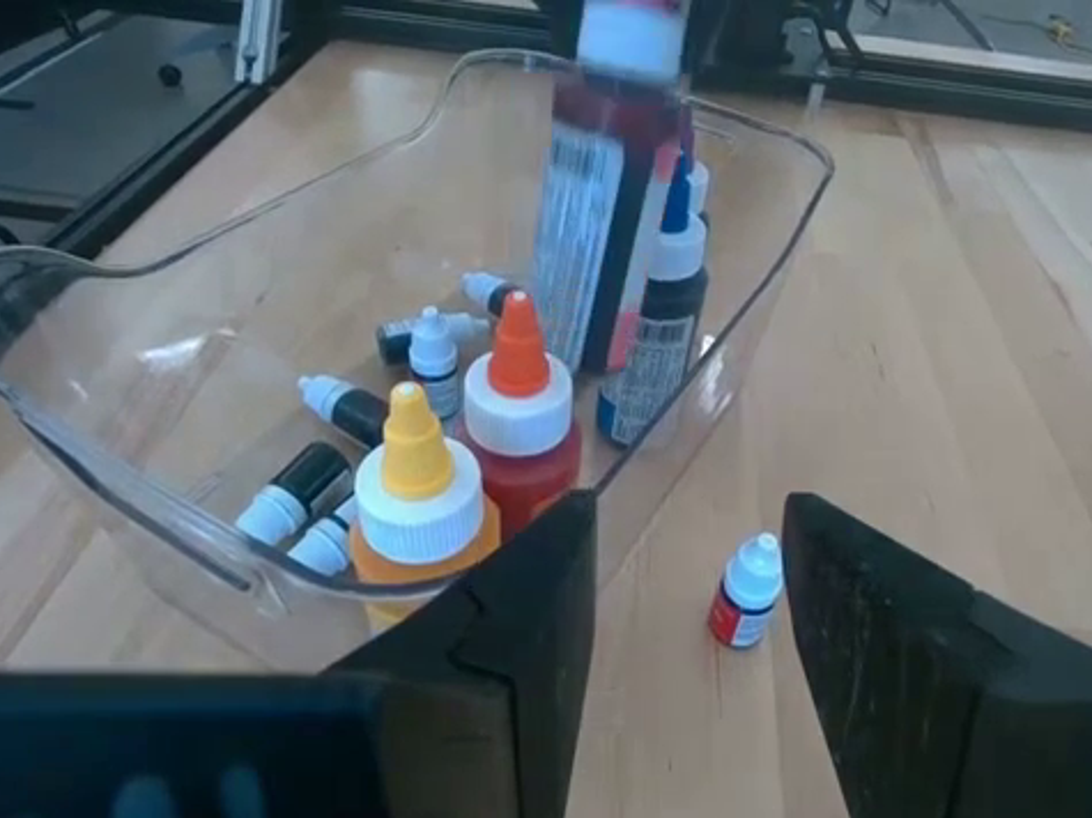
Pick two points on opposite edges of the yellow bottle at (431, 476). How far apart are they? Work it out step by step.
Actual size ≈ 2.5 cm
Endpoints: (359, 507), (474, 459)
Size in pixels = √((474 − 359)² + (507 − 459)²) = 125 px
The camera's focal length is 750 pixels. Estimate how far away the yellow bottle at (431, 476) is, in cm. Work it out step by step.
Depth = focal length × actual size / size in pixels = 750 × 2.5 / 125 = 15.0 cm
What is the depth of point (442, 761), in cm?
4.1
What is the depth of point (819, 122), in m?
0.578
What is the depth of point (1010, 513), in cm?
29.9
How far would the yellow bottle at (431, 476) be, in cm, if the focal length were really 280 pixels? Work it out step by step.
Depth = focal length × actual size / size in pixels = 280 × 2.5 / 125 = 5.6 cm
